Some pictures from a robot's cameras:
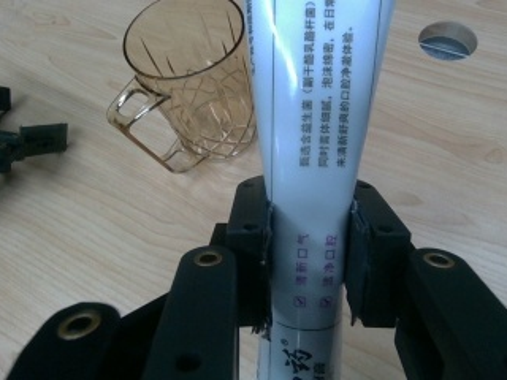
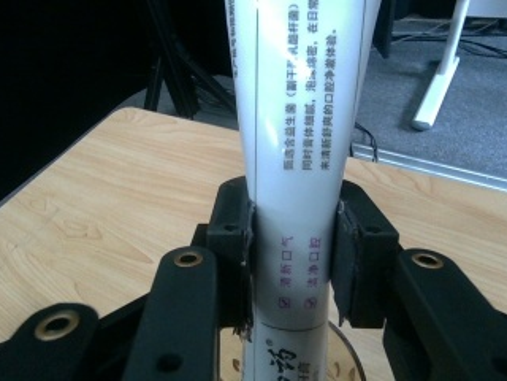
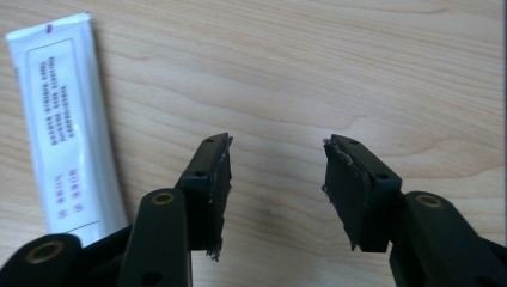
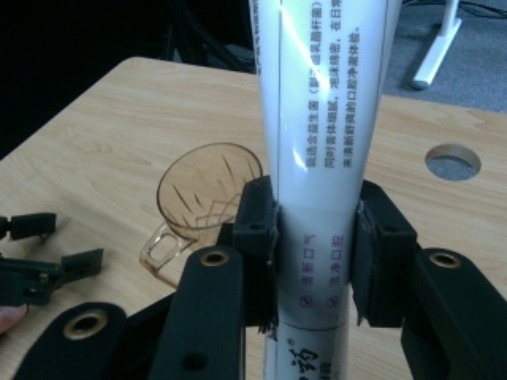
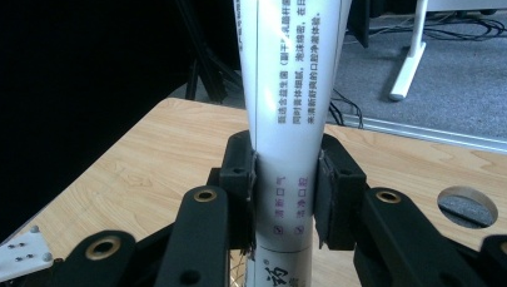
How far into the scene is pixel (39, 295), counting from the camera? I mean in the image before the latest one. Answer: 27.8 centimetres
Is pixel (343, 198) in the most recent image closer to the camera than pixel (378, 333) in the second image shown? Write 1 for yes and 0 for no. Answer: 1
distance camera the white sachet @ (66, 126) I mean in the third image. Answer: 12.3 centimetres
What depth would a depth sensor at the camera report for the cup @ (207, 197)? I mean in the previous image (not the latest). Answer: 30.2 centimetres
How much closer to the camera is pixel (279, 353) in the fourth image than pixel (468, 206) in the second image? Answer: 21.0 centimetres
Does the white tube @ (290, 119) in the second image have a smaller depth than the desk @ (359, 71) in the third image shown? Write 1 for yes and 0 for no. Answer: 1
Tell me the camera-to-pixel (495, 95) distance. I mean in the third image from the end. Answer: 16.6 centimetres
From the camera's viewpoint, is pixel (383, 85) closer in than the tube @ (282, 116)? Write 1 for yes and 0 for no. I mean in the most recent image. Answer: 0
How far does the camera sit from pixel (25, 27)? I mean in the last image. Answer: 79.7 centimetres
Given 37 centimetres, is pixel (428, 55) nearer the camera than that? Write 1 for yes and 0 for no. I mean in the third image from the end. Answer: 1
